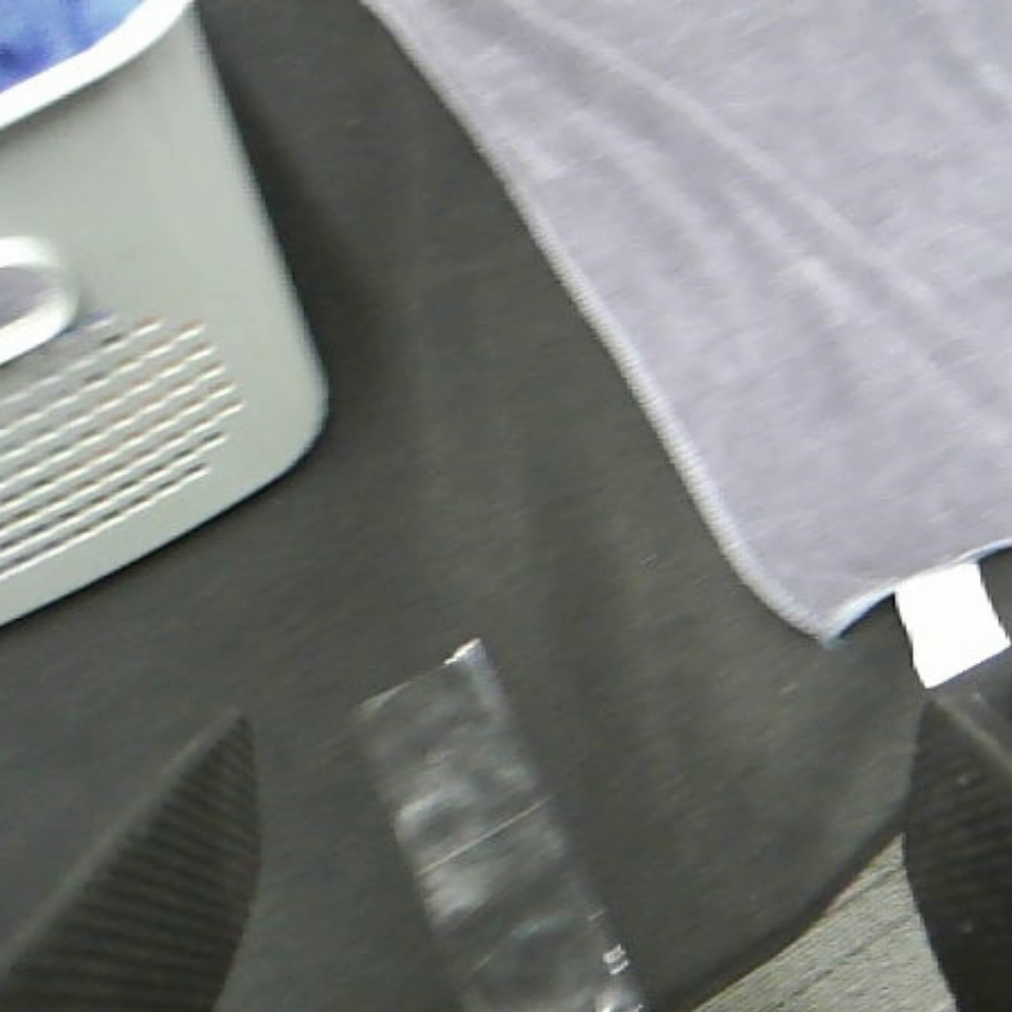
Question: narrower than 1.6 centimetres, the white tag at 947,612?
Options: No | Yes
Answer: No

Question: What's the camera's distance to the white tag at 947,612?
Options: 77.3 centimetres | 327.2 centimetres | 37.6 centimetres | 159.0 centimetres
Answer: 37.6 centimetres

